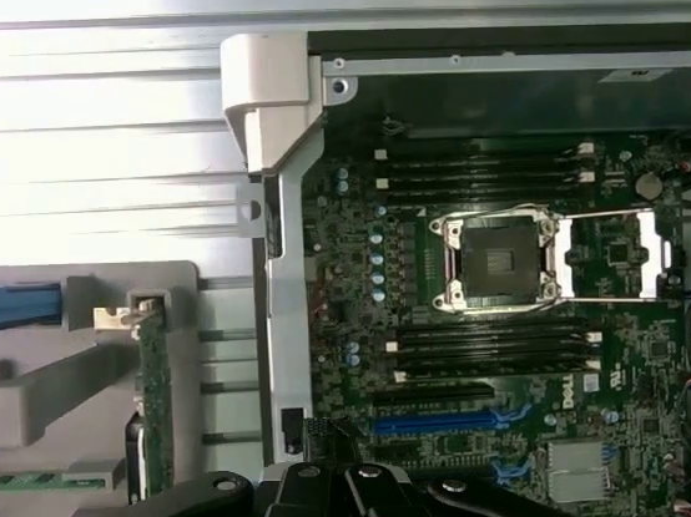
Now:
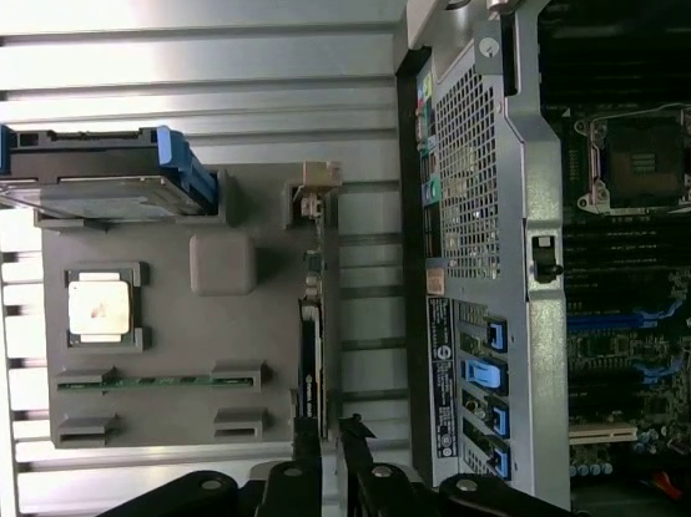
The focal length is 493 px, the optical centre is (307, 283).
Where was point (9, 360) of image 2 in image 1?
out of view
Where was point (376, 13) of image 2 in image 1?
hidden
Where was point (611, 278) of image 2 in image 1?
[468, 377]
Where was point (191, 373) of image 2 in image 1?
[53, 467]
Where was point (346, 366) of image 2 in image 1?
[209, 458]
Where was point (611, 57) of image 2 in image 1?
[466, 157]
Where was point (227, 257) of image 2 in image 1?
[2, 414]
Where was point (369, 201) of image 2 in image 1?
[236, 296]
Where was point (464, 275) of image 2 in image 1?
hidden
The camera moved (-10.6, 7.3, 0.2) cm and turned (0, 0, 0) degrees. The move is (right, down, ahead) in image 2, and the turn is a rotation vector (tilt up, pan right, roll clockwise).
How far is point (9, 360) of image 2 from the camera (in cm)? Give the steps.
Match in image 1: out of view, so can't triangulate
Depth by eye ≈ 37.0 cm
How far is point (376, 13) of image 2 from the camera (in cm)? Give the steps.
Match in image 1: hidden, so can't triangulate
Depth by eye ≈ 36.8 cm
